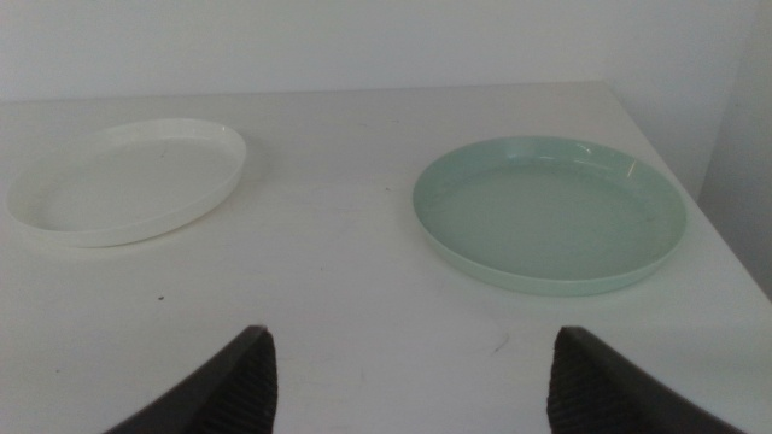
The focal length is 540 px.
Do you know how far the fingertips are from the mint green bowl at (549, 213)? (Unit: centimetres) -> 30.8
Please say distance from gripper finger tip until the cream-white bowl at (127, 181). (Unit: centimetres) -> 42.5
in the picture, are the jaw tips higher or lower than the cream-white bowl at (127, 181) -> lower
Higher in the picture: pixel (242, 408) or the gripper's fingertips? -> the gripper's fingertips
